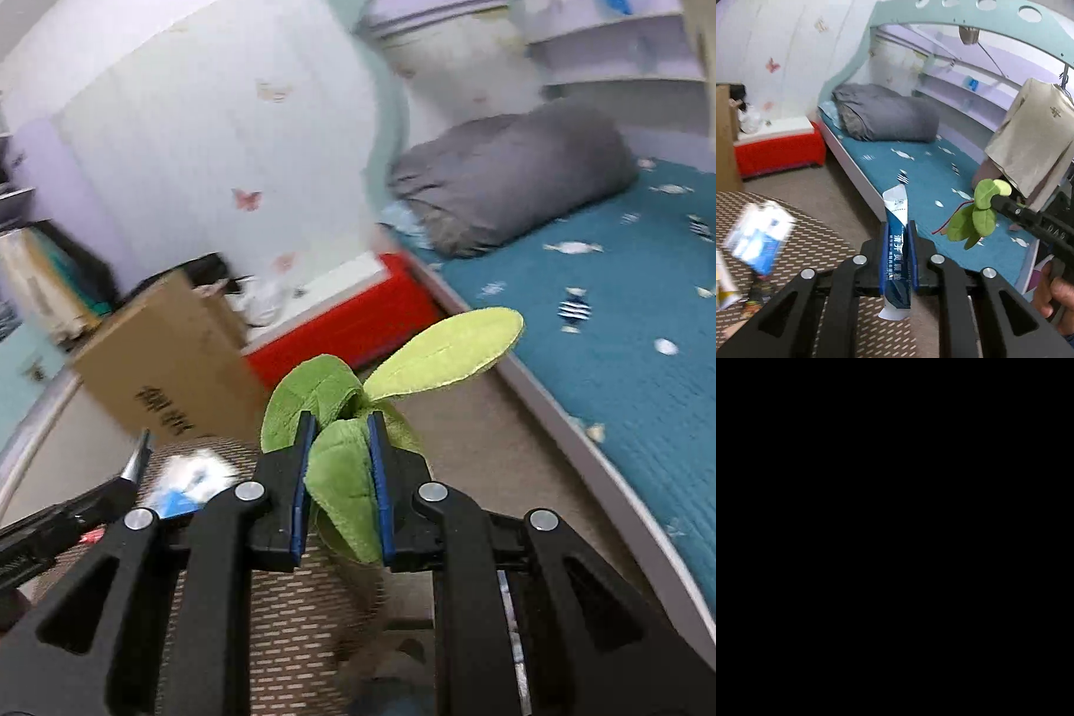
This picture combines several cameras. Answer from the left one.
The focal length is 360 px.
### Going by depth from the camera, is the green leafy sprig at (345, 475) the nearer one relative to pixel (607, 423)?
Yes.

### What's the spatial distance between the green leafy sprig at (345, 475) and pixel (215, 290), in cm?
About 147.1 centimetres.

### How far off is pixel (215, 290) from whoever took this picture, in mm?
About 1404 millimetres.

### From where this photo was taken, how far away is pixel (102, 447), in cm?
About 100.9 centimetres.

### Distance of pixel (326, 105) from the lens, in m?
About 1.309 metres.

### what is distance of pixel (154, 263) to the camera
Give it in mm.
About 1527 millimetres.

